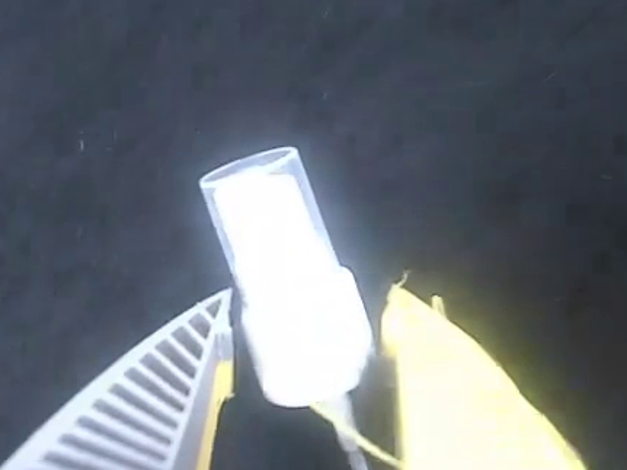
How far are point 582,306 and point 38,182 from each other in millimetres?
132

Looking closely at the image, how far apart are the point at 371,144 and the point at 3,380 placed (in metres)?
0.10

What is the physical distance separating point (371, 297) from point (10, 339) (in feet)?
0.27

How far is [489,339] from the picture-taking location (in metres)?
0.16

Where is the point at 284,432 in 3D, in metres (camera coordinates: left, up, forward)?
(0.007, -0.047, 0.160)

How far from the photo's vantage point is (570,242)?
0.16 metres

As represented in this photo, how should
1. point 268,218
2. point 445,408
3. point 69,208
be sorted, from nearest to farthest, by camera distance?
point 445,408
point 268,218
point 69,208

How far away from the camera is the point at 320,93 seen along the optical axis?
152 mm

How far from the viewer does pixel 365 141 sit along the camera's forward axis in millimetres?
154

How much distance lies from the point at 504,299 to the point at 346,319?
6.0 centimetres

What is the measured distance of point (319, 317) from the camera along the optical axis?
117mm

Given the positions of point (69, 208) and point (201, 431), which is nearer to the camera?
point (201, 431)

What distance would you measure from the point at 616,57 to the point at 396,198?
0.06 meters

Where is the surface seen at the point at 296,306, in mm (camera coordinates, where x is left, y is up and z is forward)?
(3, -13, 117)

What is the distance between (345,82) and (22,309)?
0.294 ft

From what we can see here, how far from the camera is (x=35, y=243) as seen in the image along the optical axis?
14.9cm

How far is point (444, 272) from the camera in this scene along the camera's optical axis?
16.0cm

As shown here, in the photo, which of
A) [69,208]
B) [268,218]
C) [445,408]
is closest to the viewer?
[445,408]

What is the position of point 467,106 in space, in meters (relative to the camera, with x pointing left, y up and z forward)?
(-0.036, 0.030, 0.156)

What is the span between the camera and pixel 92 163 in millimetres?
148

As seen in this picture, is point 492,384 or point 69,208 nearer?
point 492,384

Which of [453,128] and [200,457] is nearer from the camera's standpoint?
[200,457]

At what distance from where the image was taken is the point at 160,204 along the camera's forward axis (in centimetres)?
15.1
